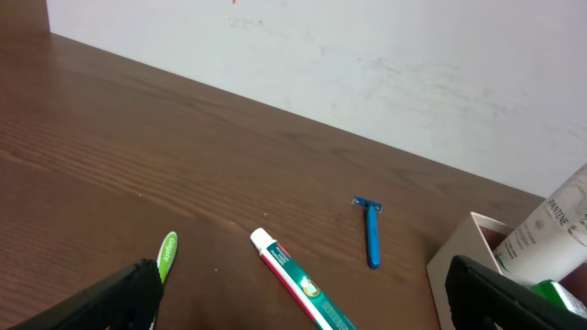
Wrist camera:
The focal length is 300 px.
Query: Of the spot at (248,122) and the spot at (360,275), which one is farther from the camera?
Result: The spot at (248,122)
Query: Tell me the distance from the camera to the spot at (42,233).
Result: 25.4cm
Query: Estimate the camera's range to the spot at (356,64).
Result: 55.1cm
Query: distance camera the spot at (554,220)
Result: 24.1cm
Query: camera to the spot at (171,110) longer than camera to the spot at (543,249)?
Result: Yes
